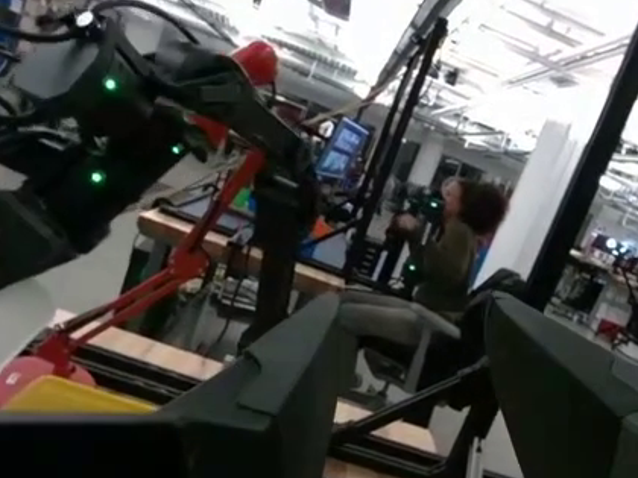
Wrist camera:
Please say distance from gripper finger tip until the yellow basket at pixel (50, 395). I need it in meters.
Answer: 0.420 m
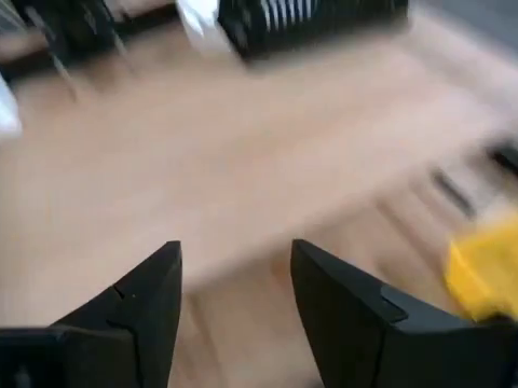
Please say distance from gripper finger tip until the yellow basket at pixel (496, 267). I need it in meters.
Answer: 0.337 m
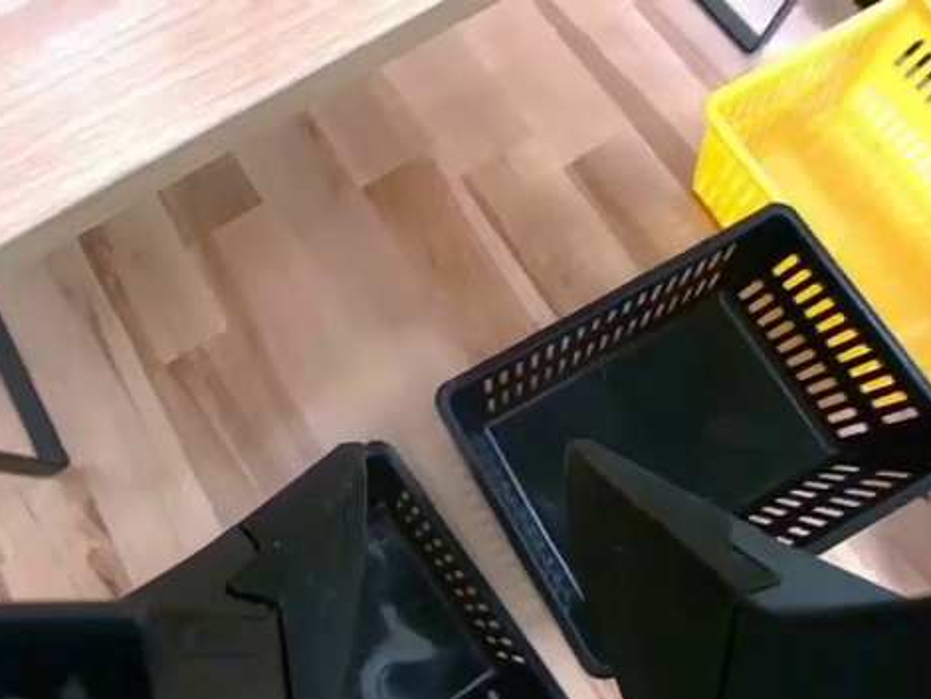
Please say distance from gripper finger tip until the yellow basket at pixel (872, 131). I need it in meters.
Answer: 0.328 m
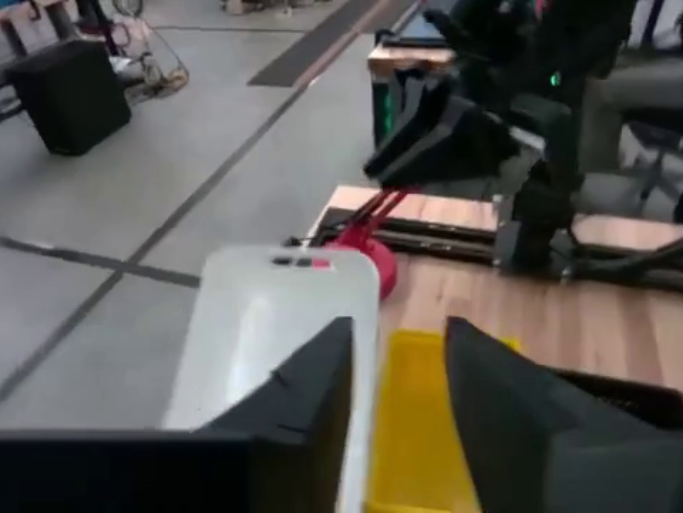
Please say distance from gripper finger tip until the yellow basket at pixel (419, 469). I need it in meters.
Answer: 0.325 m
